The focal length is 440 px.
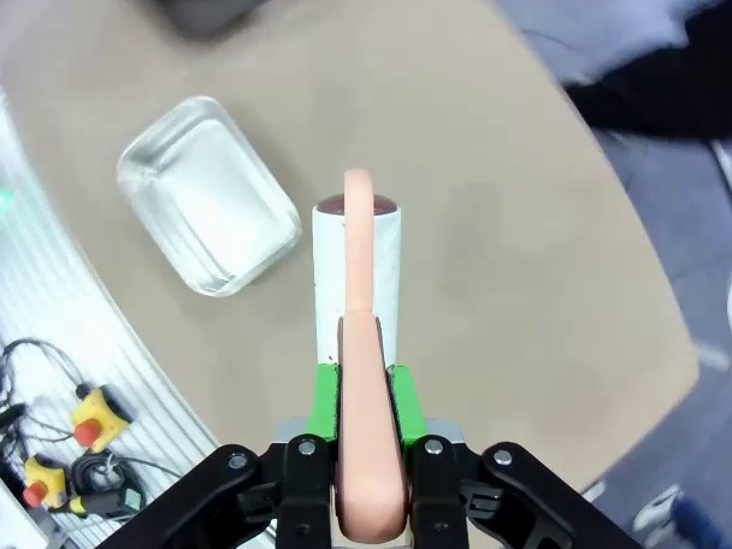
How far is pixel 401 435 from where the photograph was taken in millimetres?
116

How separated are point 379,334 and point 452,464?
0.230ft

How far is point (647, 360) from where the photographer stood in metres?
0.510

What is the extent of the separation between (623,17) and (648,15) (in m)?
0.156

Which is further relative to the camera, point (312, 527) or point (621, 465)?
point (621, 465)

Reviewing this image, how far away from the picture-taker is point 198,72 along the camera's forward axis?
1.473 ft

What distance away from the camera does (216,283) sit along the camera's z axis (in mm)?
449

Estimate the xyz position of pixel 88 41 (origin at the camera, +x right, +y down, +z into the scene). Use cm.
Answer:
(-36.6, -31.0, 43.4)

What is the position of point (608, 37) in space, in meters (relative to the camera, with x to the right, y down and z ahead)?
(0.909, -0.903, 1.297)

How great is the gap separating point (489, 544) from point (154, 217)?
1.977ft

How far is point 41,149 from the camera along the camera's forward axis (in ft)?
1.450

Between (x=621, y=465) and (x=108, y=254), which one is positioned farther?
(x=621, y=465)

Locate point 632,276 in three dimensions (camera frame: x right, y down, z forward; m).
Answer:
(0.350, 0.000, 0.499)

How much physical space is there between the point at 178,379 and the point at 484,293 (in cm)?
37.3

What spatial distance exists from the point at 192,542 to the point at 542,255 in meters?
0.486

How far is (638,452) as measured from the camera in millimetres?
1443

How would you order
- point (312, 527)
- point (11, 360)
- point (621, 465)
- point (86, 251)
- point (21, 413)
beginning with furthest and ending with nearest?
point (621, 465), point (11, 360), point (21, 413), point (86, 251), point (312, 527)

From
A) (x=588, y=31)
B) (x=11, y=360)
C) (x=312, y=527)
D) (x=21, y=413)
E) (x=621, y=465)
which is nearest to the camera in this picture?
(x=312, y=527)

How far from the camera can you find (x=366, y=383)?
0.133m

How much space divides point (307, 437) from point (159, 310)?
425 millimetres

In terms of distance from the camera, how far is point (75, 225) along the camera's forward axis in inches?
17.85

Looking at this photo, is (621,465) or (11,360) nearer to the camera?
(11,360)

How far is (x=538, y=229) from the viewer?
485 mm
